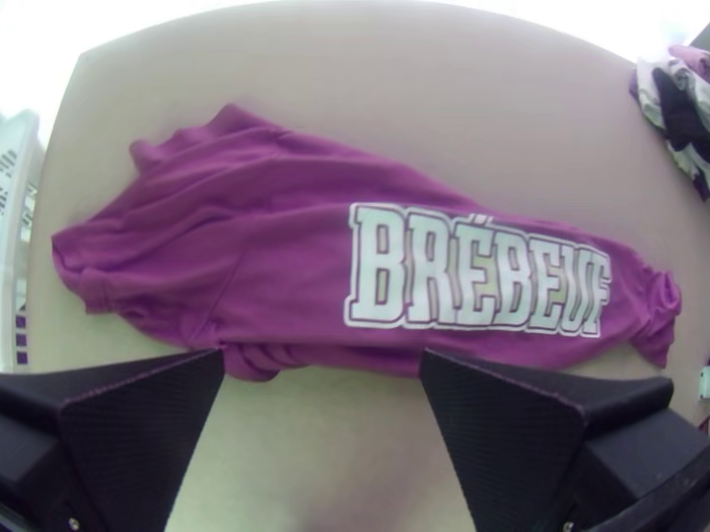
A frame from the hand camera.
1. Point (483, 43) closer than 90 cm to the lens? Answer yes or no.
Yes
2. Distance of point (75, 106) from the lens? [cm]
Approx. 28.8 cm
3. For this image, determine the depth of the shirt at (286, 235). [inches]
Approx. 9.5 in
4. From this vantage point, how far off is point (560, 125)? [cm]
Approx. 36.2 cm
